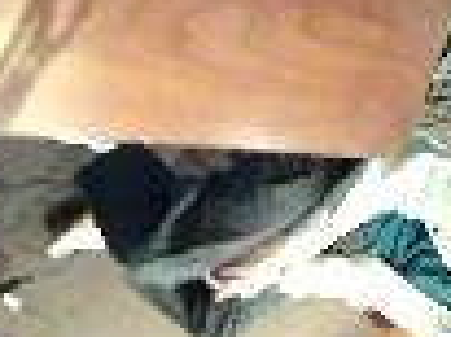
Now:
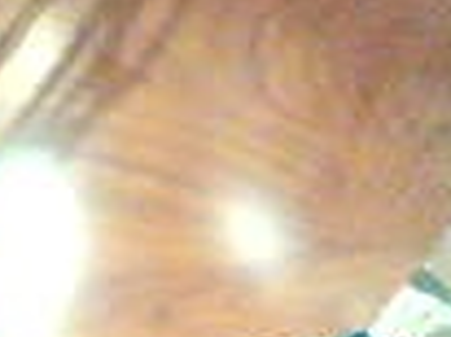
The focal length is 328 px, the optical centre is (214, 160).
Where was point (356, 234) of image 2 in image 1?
out of view
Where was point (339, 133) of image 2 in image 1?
out of view
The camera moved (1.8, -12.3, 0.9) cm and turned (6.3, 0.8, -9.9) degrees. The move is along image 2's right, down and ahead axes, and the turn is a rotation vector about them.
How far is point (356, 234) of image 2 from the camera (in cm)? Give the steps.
Same point in image 1: out of view, so can't triangulate
Estimated depth ≈ 19.5 cm
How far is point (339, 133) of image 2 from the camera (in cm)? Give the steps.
Same point in image 1: out of view, so can't triangulate
Estimated depth ≈ 14.3 cm
